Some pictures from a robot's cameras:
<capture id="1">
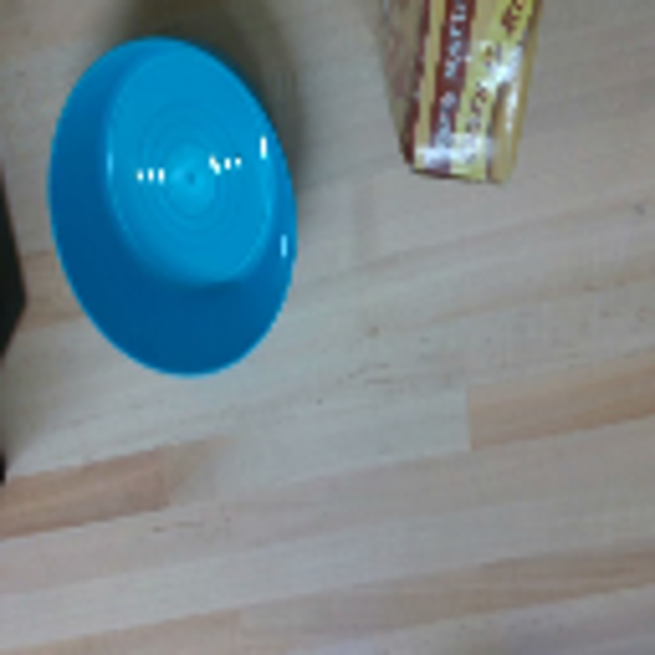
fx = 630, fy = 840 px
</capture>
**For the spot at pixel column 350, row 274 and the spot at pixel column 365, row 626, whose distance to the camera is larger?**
the spot at pixel column 365, row 626

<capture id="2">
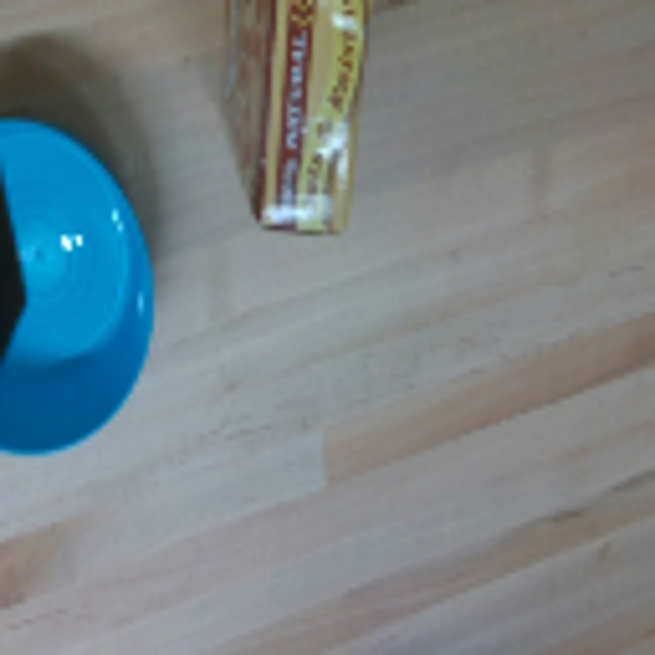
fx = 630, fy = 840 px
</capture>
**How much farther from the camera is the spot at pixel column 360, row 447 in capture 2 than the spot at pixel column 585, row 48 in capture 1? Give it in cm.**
11.2 centimeters

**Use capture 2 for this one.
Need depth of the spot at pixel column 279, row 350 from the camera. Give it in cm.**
43.5 centimeters

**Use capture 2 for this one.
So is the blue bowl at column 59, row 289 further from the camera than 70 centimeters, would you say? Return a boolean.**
false

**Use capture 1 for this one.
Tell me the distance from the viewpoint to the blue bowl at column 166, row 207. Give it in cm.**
41.1 centimeters

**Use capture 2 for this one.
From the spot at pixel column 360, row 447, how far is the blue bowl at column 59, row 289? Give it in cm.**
22.1 centimeters

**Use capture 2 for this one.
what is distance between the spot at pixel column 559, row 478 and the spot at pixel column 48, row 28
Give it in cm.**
43.2 centimeters

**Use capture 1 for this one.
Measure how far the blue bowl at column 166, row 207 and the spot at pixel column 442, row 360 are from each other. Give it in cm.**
19.5 centimeters

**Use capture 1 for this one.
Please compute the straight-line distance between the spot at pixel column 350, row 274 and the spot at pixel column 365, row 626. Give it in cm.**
21.5 centimeters

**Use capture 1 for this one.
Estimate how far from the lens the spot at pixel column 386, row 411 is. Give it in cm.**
43.1 centimeters

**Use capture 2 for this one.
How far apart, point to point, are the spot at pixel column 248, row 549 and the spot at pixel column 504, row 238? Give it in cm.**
25.1 centimeters

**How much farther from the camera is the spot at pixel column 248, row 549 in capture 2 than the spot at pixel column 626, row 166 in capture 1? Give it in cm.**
9.9 centimeters

